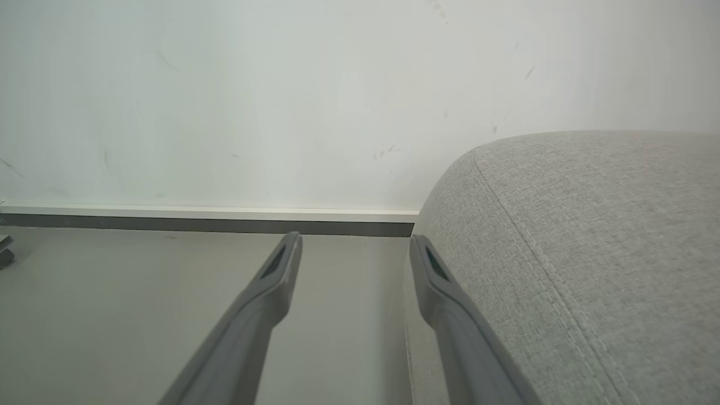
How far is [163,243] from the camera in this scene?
603 millimetres

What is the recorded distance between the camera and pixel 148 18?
39.7 centimetres

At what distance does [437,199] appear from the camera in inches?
10.62

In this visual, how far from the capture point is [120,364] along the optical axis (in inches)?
15.75

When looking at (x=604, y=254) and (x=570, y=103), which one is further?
(x=570, y=103)

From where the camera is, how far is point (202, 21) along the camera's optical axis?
0.40 m

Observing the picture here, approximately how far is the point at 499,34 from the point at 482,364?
491mm

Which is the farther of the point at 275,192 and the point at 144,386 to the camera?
the point at 275,192

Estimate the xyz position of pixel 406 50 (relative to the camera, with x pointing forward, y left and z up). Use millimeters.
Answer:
(415, -73, 265)

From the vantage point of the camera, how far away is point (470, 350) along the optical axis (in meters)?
0.06

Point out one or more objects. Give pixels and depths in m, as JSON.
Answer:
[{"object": "white skirting board", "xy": [197, 213], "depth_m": 0.610}, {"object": "large light grey upholstered seat", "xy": [595, 236], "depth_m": 0.143}]

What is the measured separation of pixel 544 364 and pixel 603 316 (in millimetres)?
33

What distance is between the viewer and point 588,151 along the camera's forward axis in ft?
0.65

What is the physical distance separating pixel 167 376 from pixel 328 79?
0.52 metres

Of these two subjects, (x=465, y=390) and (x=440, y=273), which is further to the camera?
(x=440, y=273)

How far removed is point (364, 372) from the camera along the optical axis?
0.41 meters

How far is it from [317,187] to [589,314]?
511 millimetres

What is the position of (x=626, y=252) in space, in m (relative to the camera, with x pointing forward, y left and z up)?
(0.130, -0.131, -0.014)
